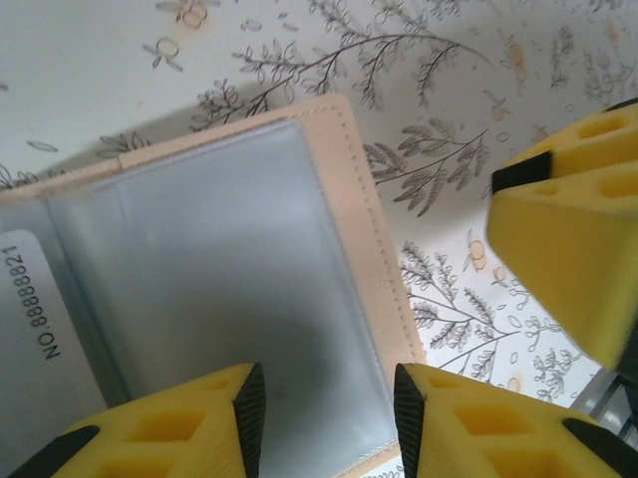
- Can you see whether point (96, 348) or point (407, 69) is farther from the camera? Answer in a sentence.
- Depth comparison of point (96, 348) and point (407, 69): the farther is point (407, 69).
- Distance of the pale card @ (39, 330) from the lens? Answer in a sentence.
- Measured from the camera, the pale card @ (39, 330) is 0.084 m away.
- Determine whether point (402, 267) is positioned at a distance of less than 0.08 m from the camera. True or false?
- false
- Determine the distance from the pale card @ (39, 330) to point (96, 348). Answer in a sentence.
- The direct distance between the pale card @ (39, 330) and point (96, 348) works out to 0.013 m.
- Is point (213, 385) farther from the camera than point (590, 384), or is it the other way around? Answer in a sentence.
- As for point (213, 385) and point (590, 384), the farther away is point (590, 384).
- Is it point (127, 67) or point (581, 189) that's farther from the camera? Answer in a sentence.
- Of point (127, 67) and point (581, 189), the one sitting further away is point (127, 67).
- Tell me how far it is between point (213, 385) and point (402, 267). Answer in a sentence.
- The real-world distance between point (213, 385) and point (402, 267) is approximately 0.092 m.
